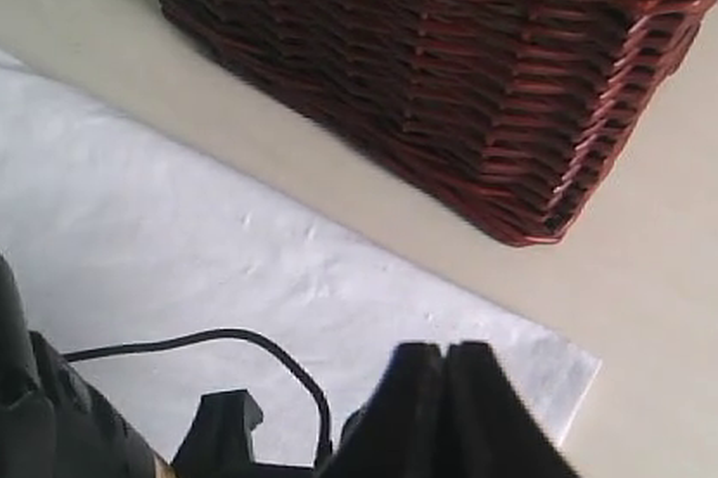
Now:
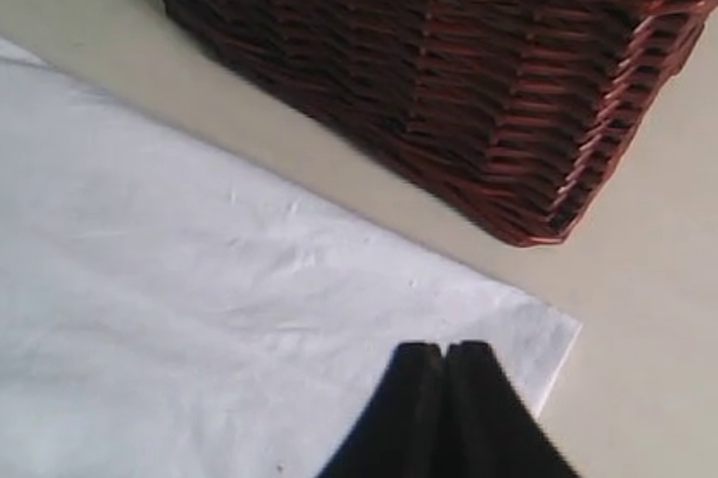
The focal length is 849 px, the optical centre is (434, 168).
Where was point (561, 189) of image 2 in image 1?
[557, 189]
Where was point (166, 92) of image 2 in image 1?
[163, 92]
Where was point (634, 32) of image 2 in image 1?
[629, 31]
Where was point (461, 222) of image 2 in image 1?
[457, 222]
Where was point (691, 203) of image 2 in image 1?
[687, 203]
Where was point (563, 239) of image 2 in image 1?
[559, 239]
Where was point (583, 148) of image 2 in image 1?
[579, 147]
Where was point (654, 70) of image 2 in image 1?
[649, 69]
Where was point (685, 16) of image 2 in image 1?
[681, 16]
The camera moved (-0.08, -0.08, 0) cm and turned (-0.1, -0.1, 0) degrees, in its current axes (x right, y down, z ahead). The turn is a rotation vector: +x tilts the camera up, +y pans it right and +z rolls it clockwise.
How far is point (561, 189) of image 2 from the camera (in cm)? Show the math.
Match in image 1: (557, 189)
Lens distortion: small
With the camera's turn undone = (557, 189) rotated by (0.1, 0.1, 0) degrees = (559, 188)
Shift in x = 559 - 561 = -2 px, too small to triangulate
Depth by eye ≈ 41.6 cm
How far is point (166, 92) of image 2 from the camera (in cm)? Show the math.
Match in image 1: (163, 92)
Lens distortion: small
With the camera's turn undone = (163, 92) rotated by (0.1, 0.1, 0) degrees = (165, 91)
Shift in x = 165 - 166 = -1 px, too small to triangulate
Depth by eye ≈ 48.7 cm
